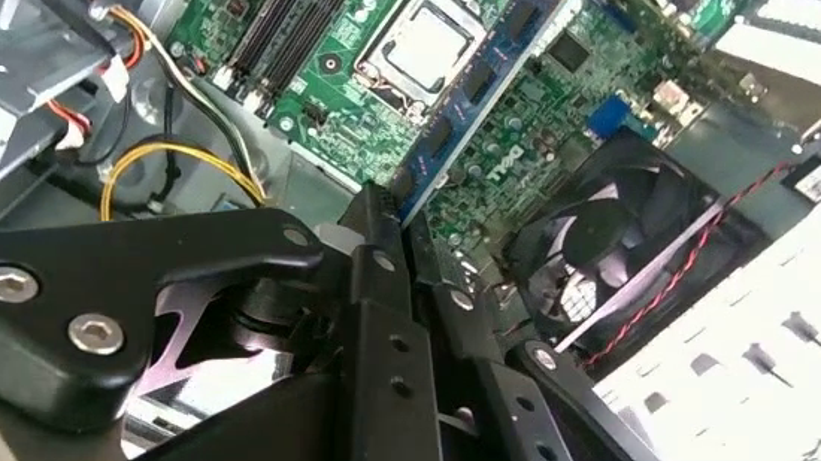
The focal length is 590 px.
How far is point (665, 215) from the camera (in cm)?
24.7
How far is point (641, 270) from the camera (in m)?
0.236
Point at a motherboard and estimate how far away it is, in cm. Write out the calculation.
Position in the image: (448, 55)
Edges: (218, 87), (742, 87)
Span in the image = 742 − 218 = 524 px
Physical span ≈ 26.4 cm
Depth = focal length × physical span ÷ span in the image = 590 × 26.4 ÷ 524 = 29.7 cm
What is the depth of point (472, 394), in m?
0.100
